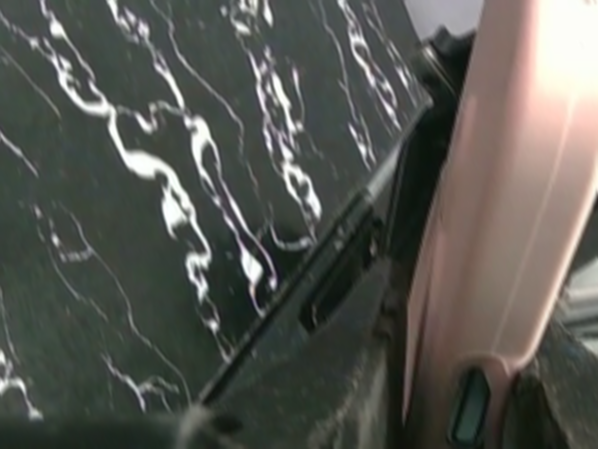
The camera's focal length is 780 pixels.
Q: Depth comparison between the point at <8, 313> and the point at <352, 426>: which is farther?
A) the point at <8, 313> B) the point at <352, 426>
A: A
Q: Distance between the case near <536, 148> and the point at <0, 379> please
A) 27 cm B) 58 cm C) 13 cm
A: A
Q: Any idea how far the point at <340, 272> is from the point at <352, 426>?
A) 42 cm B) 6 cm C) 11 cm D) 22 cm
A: A
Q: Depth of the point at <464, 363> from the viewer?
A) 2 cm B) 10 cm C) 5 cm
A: B
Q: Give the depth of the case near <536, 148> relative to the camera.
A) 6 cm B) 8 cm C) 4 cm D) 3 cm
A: B
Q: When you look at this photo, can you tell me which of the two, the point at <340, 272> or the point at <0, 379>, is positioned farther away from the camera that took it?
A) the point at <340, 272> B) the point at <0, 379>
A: A
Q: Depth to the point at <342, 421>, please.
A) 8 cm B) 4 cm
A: A
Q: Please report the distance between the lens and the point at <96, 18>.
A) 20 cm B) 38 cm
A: B
